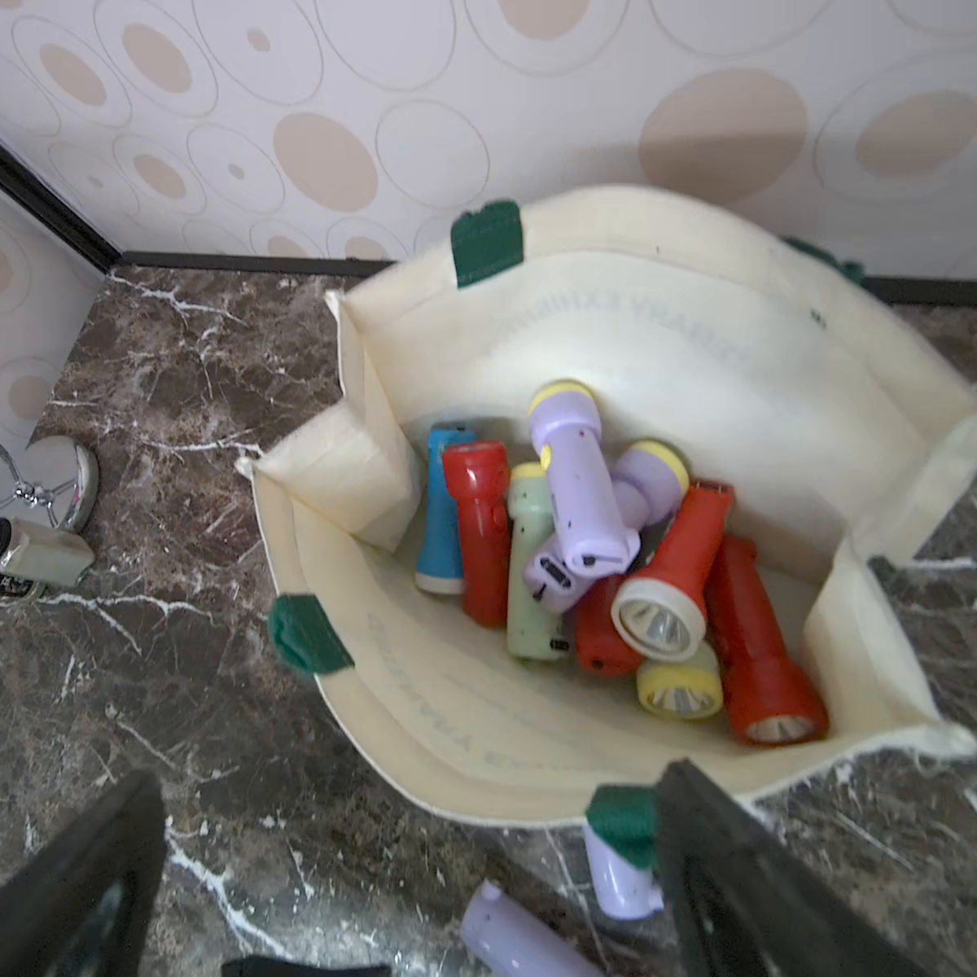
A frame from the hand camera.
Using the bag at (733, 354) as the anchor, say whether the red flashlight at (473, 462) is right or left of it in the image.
left

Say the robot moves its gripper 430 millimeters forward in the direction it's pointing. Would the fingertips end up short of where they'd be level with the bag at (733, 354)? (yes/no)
no

